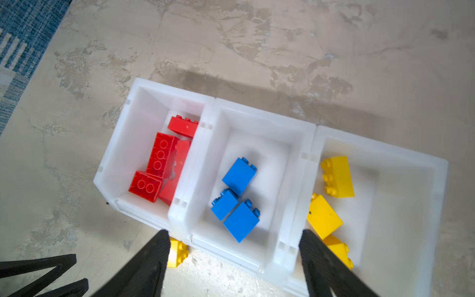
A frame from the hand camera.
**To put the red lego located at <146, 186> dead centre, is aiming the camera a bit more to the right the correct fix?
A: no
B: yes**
A

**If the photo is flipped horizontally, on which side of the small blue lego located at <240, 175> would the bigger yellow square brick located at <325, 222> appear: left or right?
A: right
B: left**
B

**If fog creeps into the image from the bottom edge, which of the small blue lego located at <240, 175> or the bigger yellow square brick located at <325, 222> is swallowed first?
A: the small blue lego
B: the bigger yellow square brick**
B

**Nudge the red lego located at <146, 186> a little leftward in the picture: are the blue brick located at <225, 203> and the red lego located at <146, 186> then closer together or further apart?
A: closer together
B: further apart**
B

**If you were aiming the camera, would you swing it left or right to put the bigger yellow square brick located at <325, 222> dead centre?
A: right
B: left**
A

